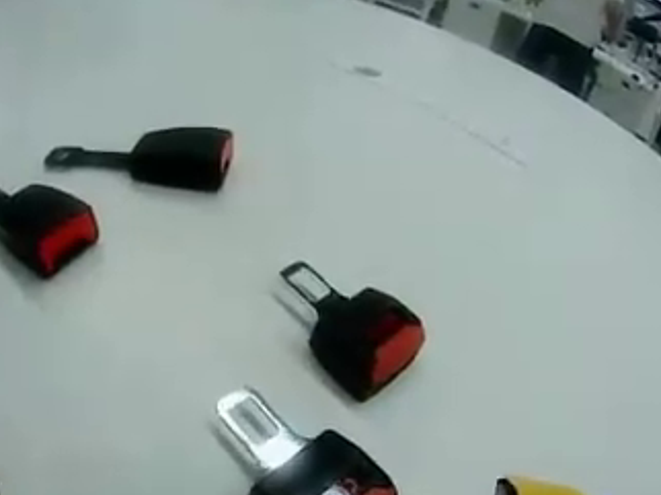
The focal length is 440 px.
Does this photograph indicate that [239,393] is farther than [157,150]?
No

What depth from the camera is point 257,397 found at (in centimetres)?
21.3

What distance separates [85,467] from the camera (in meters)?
0.157

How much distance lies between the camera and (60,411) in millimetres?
173

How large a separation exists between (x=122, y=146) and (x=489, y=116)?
58.6cm

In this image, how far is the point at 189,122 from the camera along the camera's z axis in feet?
1.400

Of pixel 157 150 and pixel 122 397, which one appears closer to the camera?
pixel 122 397

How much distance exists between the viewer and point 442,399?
0.241 metres

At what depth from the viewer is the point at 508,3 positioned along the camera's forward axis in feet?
9.302

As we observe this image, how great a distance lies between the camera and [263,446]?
192mm

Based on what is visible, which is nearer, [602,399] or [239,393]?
[239,393]

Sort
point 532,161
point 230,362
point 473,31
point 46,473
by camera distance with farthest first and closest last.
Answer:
point 473,31 → point 532,161 → point 230,362 → point 46,473

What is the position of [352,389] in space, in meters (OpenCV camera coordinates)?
(0.013, 0.074, 0.225)

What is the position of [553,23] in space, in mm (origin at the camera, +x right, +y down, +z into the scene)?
(1740, -1675, 2638)

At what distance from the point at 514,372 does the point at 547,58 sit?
2685mm

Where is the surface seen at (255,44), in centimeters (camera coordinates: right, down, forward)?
(-11.0, -35.1, 68.5)

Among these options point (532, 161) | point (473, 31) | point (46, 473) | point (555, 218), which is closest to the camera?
point (46, 473)

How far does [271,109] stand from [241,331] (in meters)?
0.324

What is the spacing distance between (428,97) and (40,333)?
2.108ft

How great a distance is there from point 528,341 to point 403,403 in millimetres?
128

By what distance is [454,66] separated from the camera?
91.4cm

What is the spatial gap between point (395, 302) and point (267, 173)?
184mm

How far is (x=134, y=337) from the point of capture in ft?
0.719
